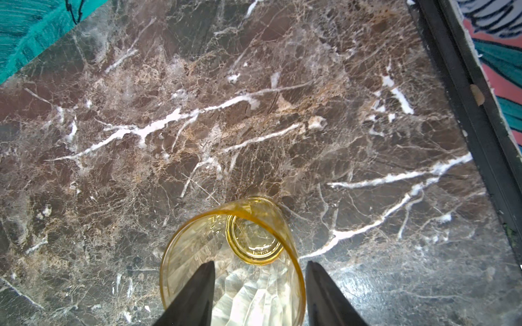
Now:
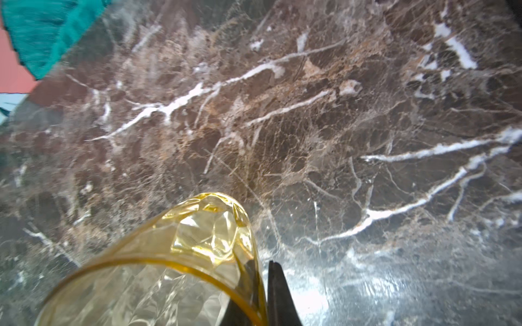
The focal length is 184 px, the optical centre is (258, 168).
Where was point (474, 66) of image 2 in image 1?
[412, 112]
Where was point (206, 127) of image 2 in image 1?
[183, 152]
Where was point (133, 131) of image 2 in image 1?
[103, 153]
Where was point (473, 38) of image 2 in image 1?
[410, 90]
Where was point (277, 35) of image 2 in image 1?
[253, 71]
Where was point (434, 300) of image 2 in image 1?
[390, 308]
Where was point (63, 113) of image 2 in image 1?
[19, 129]
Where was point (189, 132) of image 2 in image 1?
[166, 156]
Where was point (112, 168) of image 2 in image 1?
[78, 190]
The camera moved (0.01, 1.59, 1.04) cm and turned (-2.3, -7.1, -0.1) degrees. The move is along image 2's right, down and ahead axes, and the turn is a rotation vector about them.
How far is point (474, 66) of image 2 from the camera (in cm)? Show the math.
Match in image 1: (412, 112)
Lens distortion: small, but non-square pixels can throw off triangulation
Depth ≈ 13.0 cm
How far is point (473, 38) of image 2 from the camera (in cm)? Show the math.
Match in image 1: (410, 90)
Lens distortion: small, but non-square pixels can throw off triangulation
Depth ≈ 12.9 cm
